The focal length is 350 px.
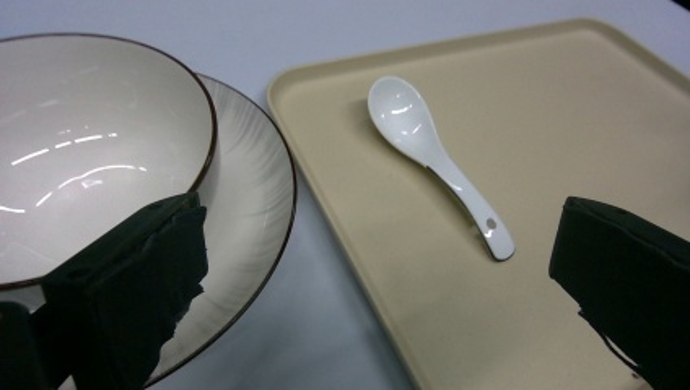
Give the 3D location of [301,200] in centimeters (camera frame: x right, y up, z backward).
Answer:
(-2.5, -0.3, -20.5)

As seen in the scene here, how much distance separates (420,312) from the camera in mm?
175

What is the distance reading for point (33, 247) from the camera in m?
0.164

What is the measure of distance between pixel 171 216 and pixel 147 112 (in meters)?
0.109

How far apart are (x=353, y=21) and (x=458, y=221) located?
22.0 centimetres

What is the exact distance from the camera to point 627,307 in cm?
7.0

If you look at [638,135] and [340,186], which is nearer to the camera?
[340,186]

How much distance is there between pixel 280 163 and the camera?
0.184m

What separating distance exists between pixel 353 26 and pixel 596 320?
1.013ft

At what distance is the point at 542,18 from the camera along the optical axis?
15.26 inches

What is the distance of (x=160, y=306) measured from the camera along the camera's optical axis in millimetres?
69

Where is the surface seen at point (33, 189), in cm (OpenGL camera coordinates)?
(-15.0, 0.3, -16.9)

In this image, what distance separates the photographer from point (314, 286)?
17.7 cm

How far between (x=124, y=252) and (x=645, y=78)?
0.450m

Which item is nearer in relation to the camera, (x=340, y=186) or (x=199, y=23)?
(x=340, y=186)

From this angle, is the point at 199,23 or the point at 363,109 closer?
the point at 363,109

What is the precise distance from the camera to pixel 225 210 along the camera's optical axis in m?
0.183

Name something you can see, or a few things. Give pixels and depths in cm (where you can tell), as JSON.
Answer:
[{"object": "spoon", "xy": [432, 153], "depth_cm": 22.6}, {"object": "plate", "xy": [248, 187], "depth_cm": 18.8}, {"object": "bowl", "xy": [90, 153]}]
